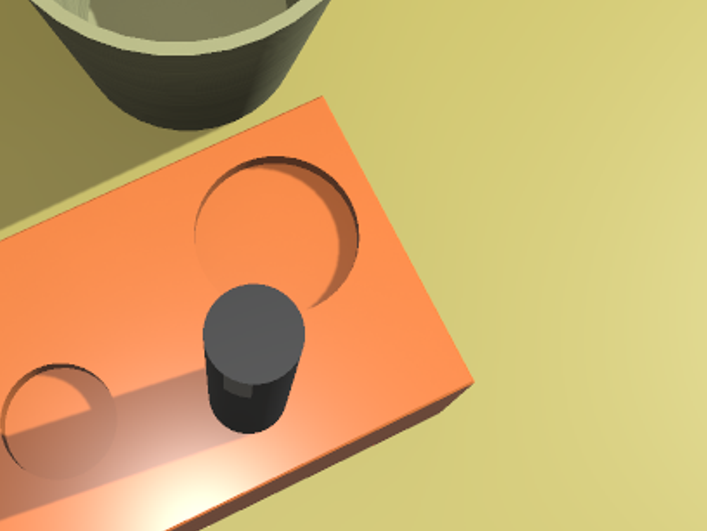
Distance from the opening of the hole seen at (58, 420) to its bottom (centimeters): 0.6
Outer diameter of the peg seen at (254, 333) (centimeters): 1.7
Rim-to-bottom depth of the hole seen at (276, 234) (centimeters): 0.5
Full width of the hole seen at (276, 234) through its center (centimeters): 3.7
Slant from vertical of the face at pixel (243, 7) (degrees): 90
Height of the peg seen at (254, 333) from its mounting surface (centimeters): 6.4
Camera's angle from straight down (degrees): 16
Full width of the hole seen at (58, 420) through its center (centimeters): 2.5
